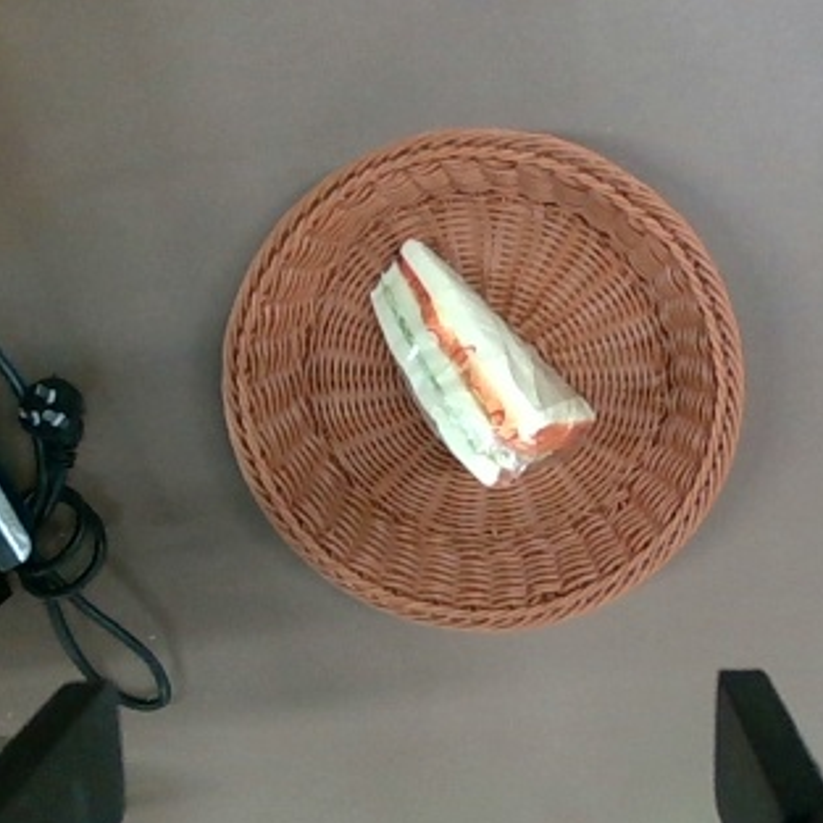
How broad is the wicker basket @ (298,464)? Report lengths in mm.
290 mm

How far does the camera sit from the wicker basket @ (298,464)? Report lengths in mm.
599 mm

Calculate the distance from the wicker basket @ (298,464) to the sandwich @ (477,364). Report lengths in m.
0.145 m

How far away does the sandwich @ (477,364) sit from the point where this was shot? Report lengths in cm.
52.7 cm

